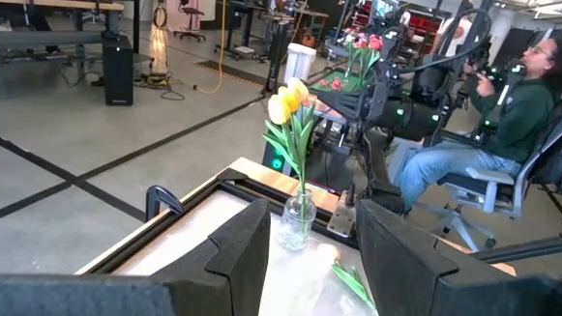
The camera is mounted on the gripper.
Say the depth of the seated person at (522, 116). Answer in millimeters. 1587mm from the camera.
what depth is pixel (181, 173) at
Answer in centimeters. Close to 235.7cm.
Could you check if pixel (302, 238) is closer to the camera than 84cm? yes
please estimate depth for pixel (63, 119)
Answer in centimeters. Somewhere near 267.6cm.
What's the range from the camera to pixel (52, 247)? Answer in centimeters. That's 153.7cm.
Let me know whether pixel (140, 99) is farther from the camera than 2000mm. yes
